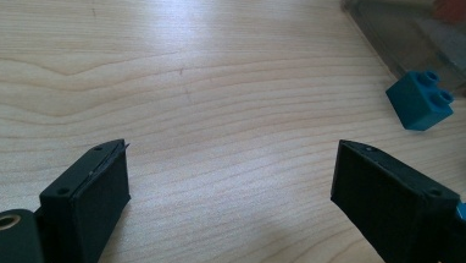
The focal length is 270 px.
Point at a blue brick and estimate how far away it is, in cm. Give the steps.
Location: (420, 100)
Edges: (406, 75), (435, 123)
Size in pixels = sqrt((435 - 406)^2 + (123 - 75)^2) = 56 px
Real size ≈ 3.3 cm
Depth = focal length * real size / size in pixels = 270 * 3.3 / 56 = 15.9 cm
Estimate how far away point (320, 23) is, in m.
0.21
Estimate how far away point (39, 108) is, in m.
0.12
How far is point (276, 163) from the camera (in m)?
0.13
